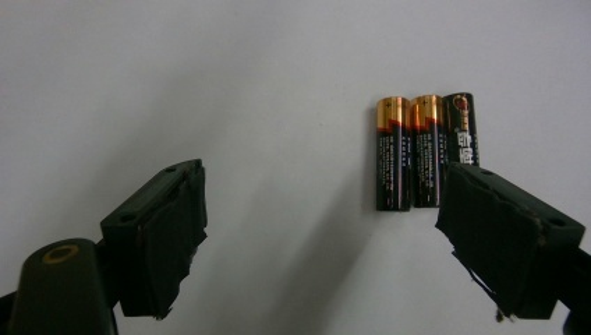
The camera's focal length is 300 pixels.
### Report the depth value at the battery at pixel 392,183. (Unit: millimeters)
129mm

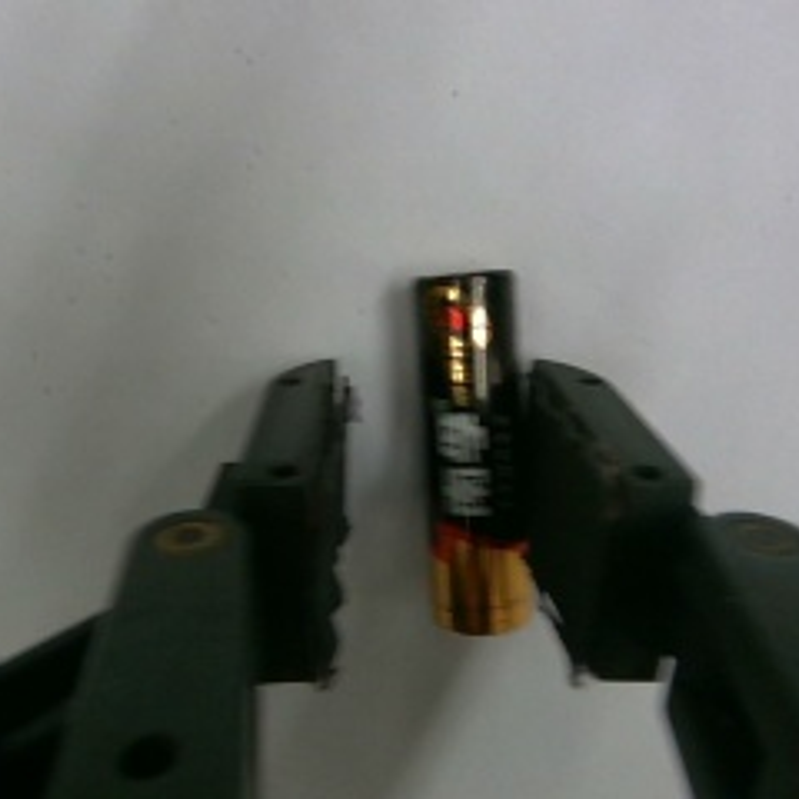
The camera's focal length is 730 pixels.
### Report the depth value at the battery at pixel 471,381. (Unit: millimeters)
98mm

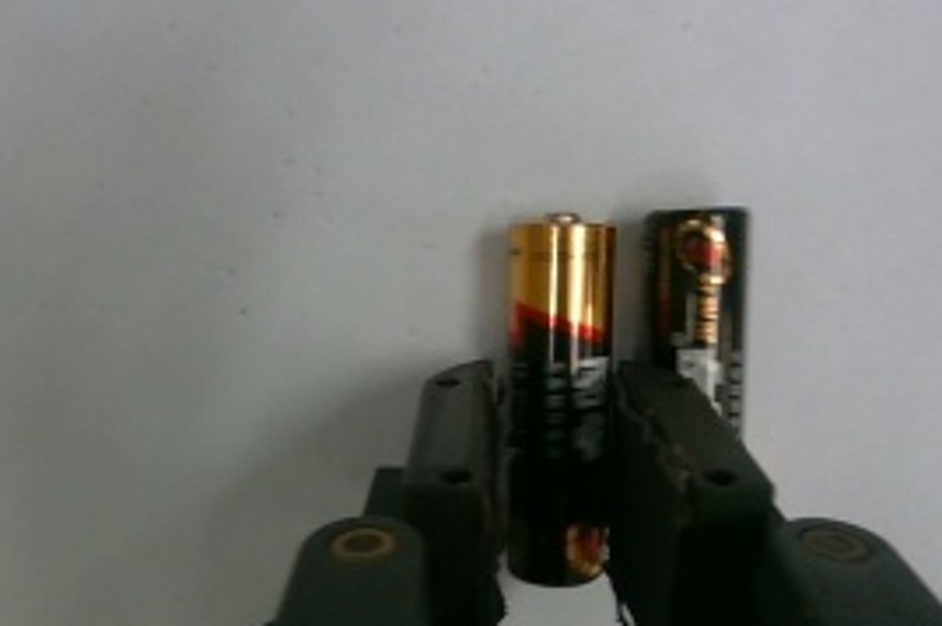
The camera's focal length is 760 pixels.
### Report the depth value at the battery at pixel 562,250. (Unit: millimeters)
86mm

